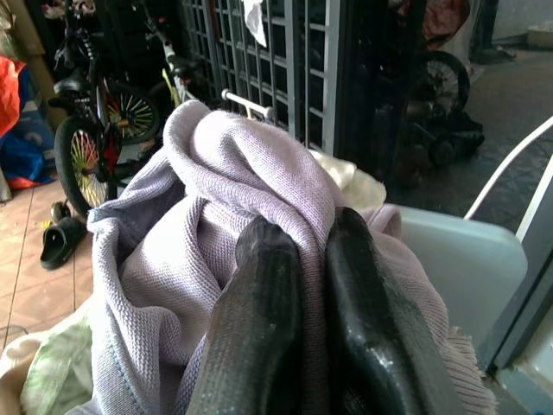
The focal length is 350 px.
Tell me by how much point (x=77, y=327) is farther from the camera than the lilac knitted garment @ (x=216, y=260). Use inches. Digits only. 5.2
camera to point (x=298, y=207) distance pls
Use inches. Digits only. 3.2
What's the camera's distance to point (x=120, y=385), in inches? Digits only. 3.1
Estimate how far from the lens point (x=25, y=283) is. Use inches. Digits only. 45.8
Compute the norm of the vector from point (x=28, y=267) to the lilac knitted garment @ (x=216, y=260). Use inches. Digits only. 55.8
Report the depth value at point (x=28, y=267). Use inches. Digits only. 48.0
